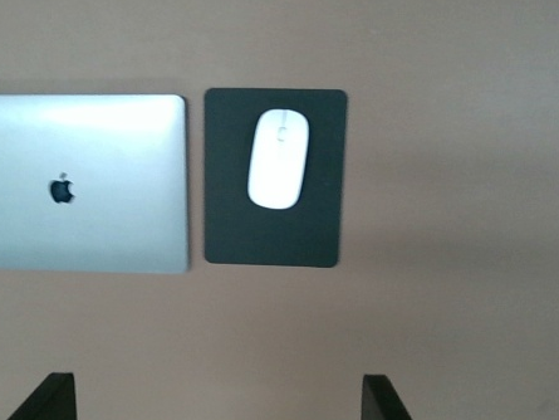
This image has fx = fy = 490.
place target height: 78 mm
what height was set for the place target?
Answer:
78 mm
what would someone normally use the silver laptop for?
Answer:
it's used for computer stuff like typing, browsing and working.
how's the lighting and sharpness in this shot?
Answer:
a bit dim and slightly soft
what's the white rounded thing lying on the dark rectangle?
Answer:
it's a computer mouse.
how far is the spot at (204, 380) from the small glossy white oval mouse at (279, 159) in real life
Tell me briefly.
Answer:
They're about 30.2 cm apart.
